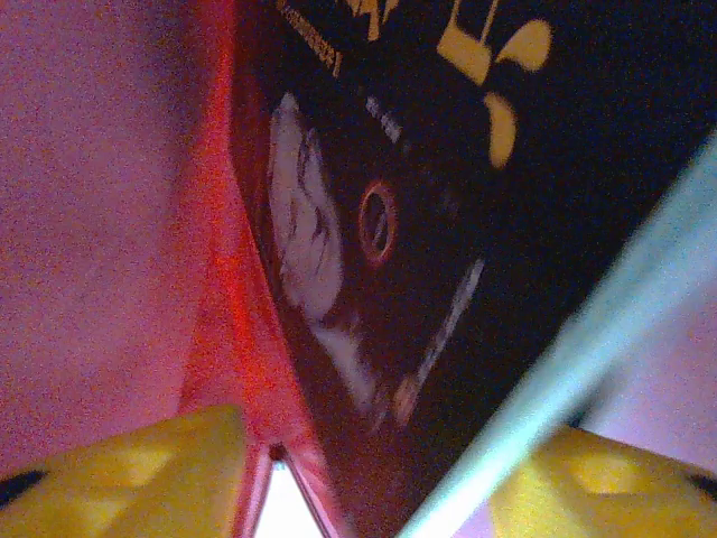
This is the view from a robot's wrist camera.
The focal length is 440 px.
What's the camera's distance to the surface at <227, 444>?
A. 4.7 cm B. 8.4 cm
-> B
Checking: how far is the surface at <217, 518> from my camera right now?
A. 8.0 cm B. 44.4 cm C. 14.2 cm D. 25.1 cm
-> A
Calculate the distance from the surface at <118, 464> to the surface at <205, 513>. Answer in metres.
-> 0.017 m.
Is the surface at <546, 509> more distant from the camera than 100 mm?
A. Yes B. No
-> B
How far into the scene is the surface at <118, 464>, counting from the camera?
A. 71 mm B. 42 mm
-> A
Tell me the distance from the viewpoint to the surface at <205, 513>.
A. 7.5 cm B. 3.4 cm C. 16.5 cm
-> A
